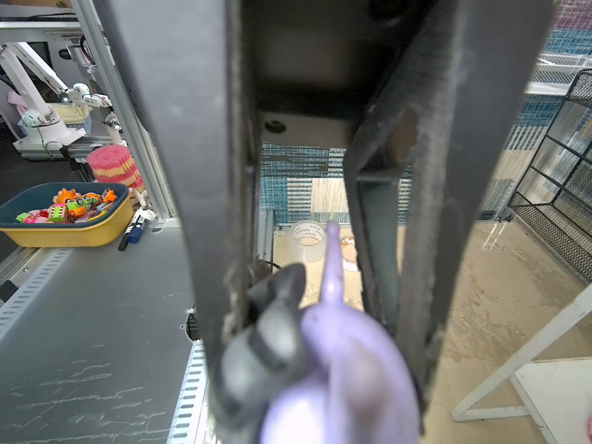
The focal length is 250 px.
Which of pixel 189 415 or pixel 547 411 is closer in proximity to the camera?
pixel 547 411

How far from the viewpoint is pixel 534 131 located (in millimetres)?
604

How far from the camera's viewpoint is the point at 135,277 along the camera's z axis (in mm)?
563

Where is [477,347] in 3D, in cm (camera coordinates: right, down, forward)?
(33.1, 21.5, 43.9)

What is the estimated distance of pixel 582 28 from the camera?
47.9cm

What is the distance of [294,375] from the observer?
0.142ft

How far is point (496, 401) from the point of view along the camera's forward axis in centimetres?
37.7

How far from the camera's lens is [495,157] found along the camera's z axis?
45mm

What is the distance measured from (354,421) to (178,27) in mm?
63

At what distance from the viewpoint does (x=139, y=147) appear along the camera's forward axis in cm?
59.9

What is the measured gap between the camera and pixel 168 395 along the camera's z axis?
39.8 centimetres

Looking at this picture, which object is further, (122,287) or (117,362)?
(122,287)

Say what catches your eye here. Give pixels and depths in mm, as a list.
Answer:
- lilac toy (344, 365): 44 mm

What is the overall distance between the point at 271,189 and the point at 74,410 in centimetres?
52.9

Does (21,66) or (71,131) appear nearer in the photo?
(21,66)

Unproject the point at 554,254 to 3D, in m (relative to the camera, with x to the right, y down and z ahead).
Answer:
(0.662, 0.077, 0.600)

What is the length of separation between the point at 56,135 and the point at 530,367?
1.408 meters

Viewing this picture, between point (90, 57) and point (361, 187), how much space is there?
88.9 cm
